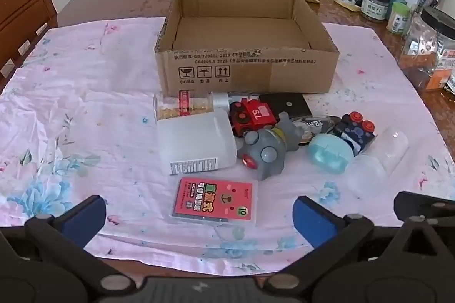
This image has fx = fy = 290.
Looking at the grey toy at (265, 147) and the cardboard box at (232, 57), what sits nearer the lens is the grey toy.
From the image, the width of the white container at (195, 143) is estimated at 8.0 centimeters.
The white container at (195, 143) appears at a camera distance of 30.4 centimeters.
